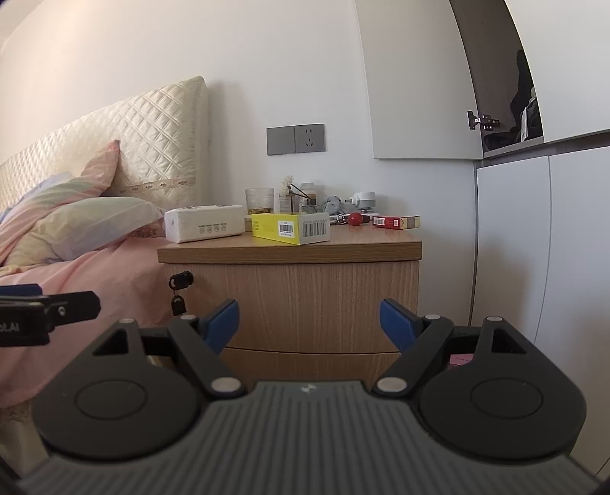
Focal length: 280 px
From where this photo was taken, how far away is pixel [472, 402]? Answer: Roughly 4.5cm.
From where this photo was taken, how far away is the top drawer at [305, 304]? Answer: Roughly 39.5cm.
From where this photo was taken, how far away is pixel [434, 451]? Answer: Roughly 3.5cm.
